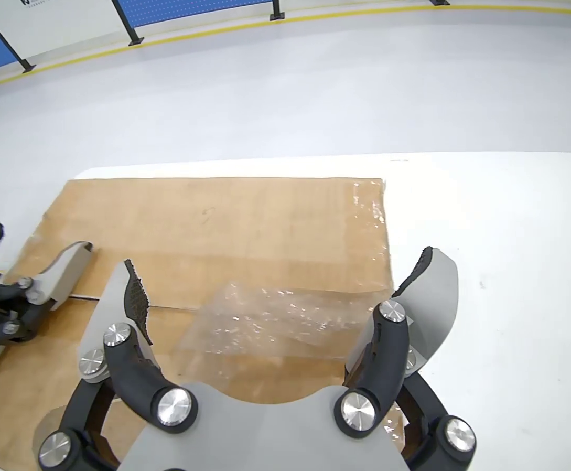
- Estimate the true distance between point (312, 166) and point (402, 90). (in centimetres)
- About 152.6 centimetres
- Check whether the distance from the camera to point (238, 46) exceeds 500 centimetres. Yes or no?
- No
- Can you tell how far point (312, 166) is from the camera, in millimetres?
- About 440 millimetres
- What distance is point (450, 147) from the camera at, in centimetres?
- About 130.7 centimetres
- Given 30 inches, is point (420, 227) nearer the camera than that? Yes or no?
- Yes
